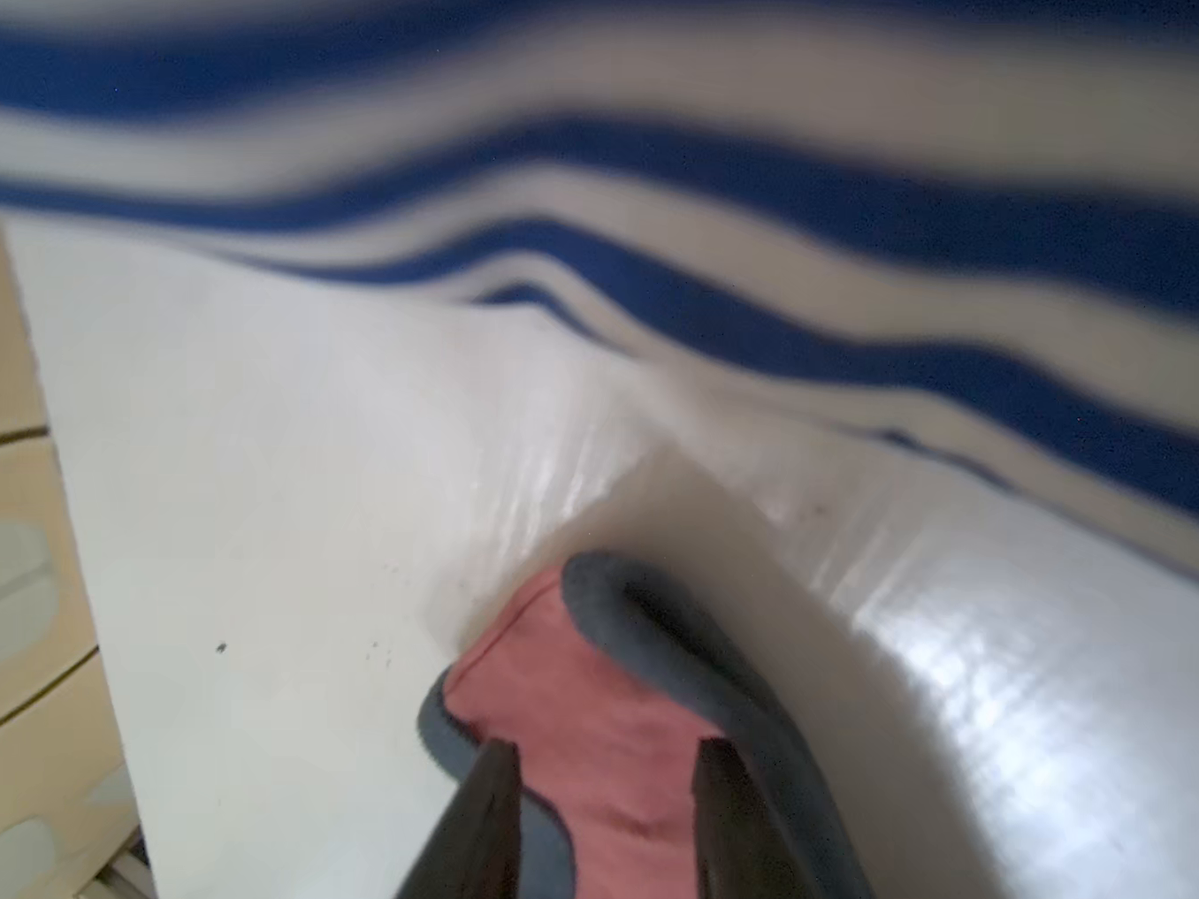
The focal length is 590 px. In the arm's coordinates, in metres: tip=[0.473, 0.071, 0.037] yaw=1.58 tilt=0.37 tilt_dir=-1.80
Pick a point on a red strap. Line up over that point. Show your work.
Red strap: pixel (590, 706)
Spot straight below the gripper: (636, 700)
Error right in the image: about -0.009 m
Error up in the image: about -0.006 m
Image right, in the arm's axes = (cos(yaw), sin(yaw)) = (cos(1.58), sin(1.58)) = (-0.009, 1.000)
Image up, in the arm's axes = (-sin(yaw), cos(yaw)) = (-1.000, -0.009)
Move = error right * image right + error up * image up = -0.009 * (-0.009, 1.000) + (-0.006) * (-1.000, -0.009) = (0.006, -0.009) m
New position = tip + move = (0.473, 0.071) + (0.006, -0.009) = (0.479, 0.062) m
Length of the move = sqrt(0.006^2 + (-0.009)^2) = 0.011 m
Lined up before moving (within 0.02 m)? 0.011 < 0.02, so yes
